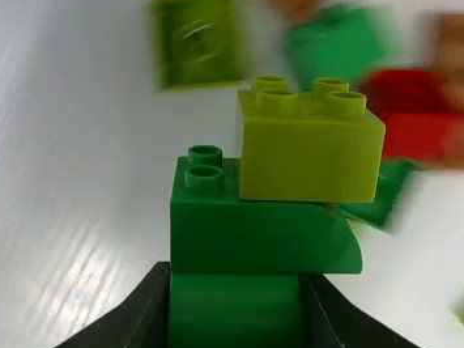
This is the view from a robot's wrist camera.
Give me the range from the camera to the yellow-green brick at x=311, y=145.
11.4cm or so.
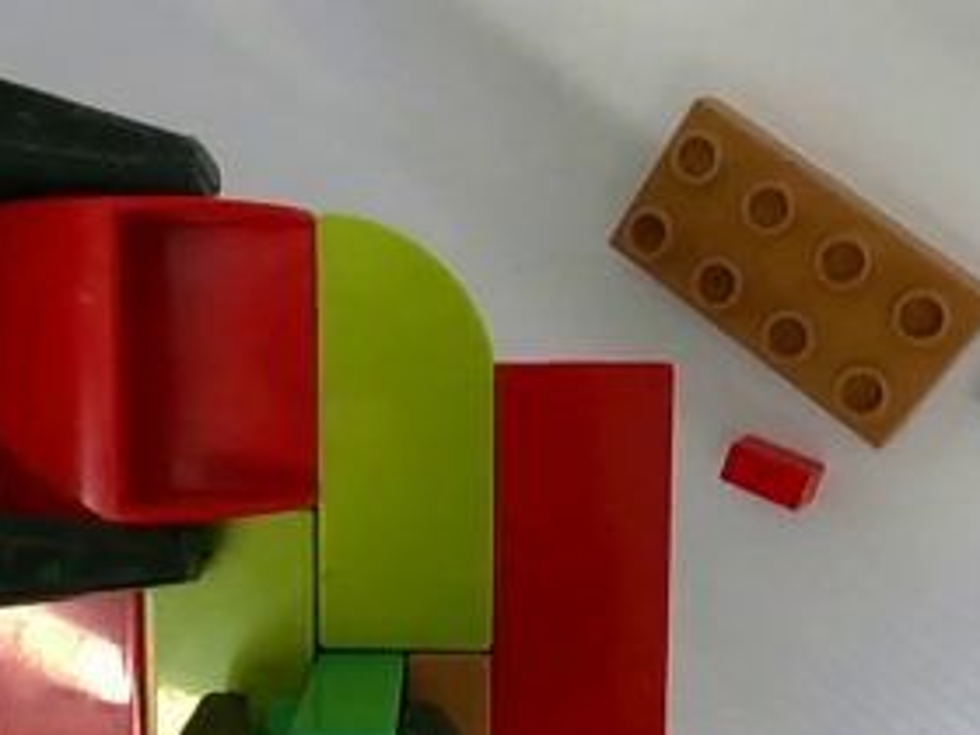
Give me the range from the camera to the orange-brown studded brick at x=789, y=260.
24.1cm or so.
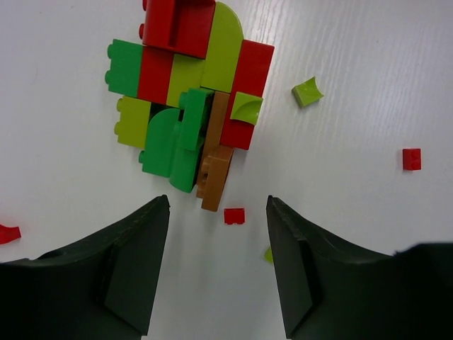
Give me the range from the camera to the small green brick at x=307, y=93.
19.8cm or so.
